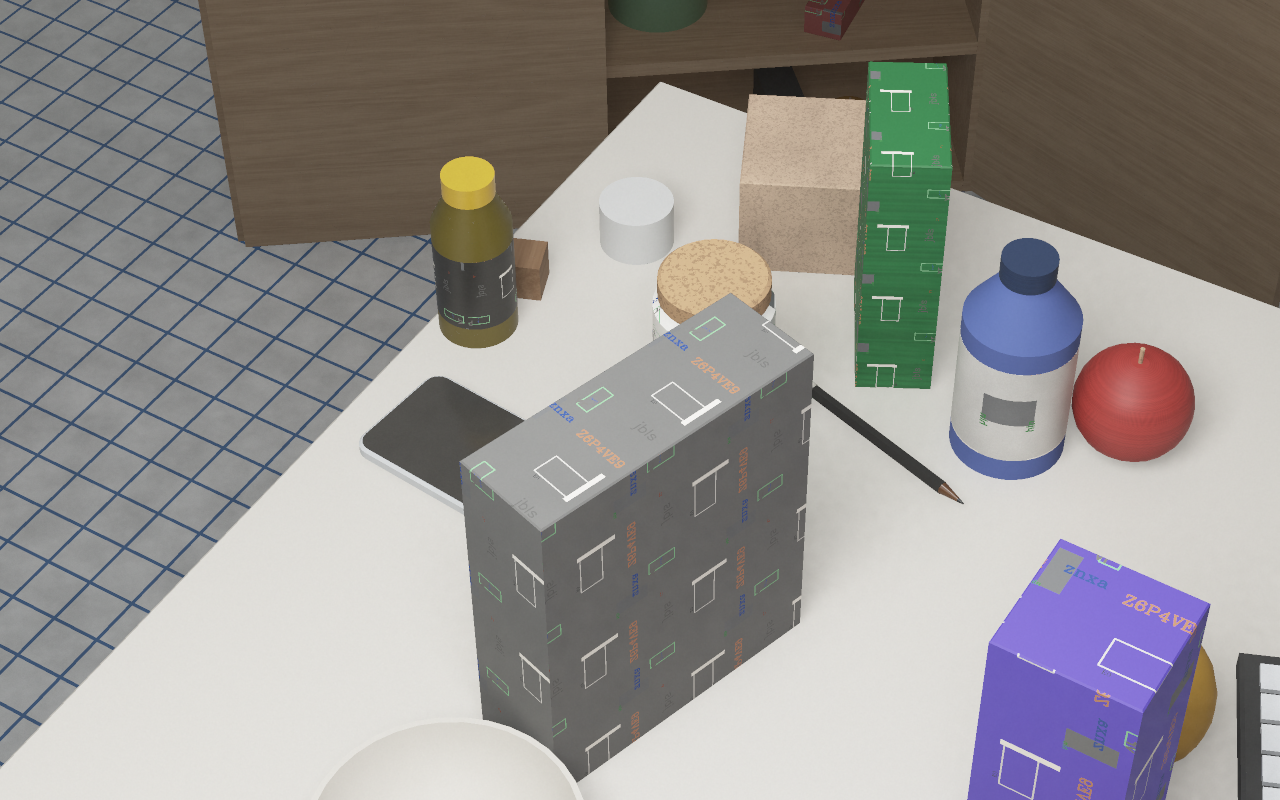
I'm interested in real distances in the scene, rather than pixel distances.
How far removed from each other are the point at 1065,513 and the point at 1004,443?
50 mm

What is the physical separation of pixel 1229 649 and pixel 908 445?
0.692ft

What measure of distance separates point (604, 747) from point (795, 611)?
0.129 meters

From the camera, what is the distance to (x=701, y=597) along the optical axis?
47.58 inches

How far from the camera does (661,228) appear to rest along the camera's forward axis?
1.477 metres

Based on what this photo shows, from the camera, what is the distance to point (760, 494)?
1193 mm

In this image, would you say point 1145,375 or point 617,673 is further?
point 1145,375

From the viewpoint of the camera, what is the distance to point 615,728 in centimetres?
122.1

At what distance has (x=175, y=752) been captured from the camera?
4.071 ft

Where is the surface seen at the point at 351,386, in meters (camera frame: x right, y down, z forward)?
(-0.315, -0.015, 2.740)

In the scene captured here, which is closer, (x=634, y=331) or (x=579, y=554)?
(x=579, y=554)

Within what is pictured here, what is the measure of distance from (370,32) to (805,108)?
4.248 ft

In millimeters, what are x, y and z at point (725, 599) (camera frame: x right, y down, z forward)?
(42, 97, 1226)

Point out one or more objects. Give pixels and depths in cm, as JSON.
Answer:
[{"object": "cube", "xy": [531, 268], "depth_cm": 145.2}, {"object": "bottle", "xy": [473, 257], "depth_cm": 139.2}]

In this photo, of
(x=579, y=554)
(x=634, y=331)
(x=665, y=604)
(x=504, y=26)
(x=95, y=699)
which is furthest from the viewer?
(x=504, y=26)

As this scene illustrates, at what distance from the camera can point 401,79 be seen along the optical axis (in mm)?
2748

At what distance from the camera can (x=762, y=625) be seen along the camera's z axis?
4.157 feet

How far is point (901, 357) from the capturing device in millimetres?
1396
